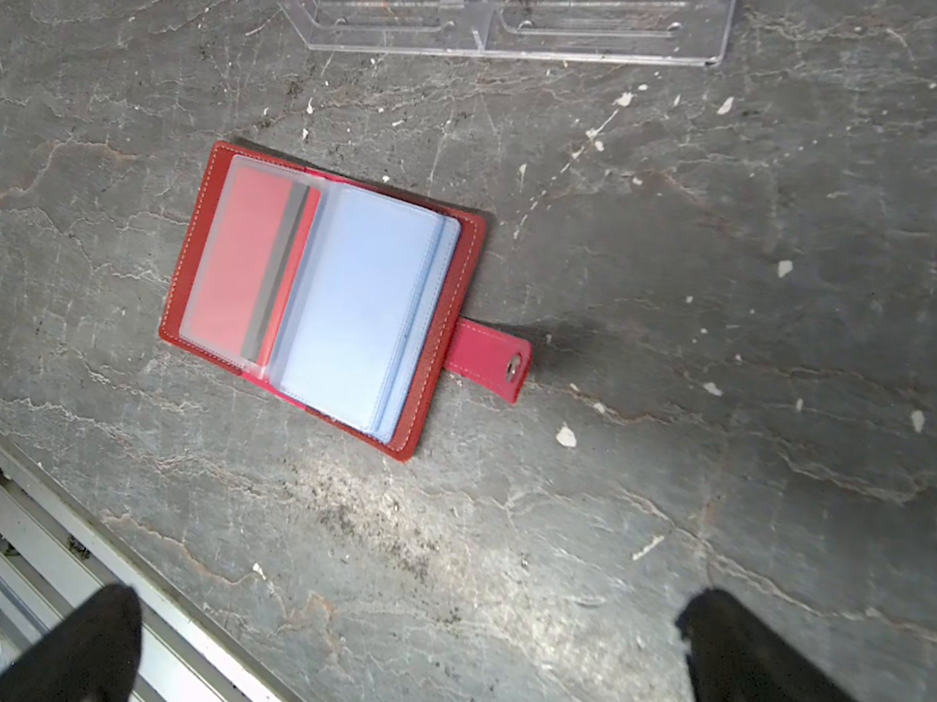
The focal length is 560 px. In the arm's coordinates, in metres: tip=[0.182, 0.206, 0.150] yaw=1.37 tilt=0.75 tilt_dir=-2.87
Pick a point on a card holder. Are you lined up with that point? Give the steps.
Card holder: pixel (318, 295)
Where the gripper would land, going straight down: (549, 493)
Gap right in the picture ≈ -0.102 m
Gap up in the picture ≈ 0.080 m
Picture right, in the arm's axes = (cos(yaw), sin(yaw)) = (cos(1.37), sin(1.37)) = (0.199, 0.980)
Picture up, in the arm's axes = (-sin(yaw), cos(yaw)) = (-0.980, 0.199)
Move = gap right * picture right + gap up * picture up = -0.102 * (0.199, 0.980) + 0.080 * (-0.980, 0.199) = (-0.099, -0.084) m
New position = tip + move = (0.182, 0.206) + (-0.099, -0.084) = (0.083, 0.122) m
Distance to move = sqrt((-0.099)^2 + (-0.084)^2) = 0.130 m
Lined up (within 0.02 m)? 0.130 >= 0.02, so no
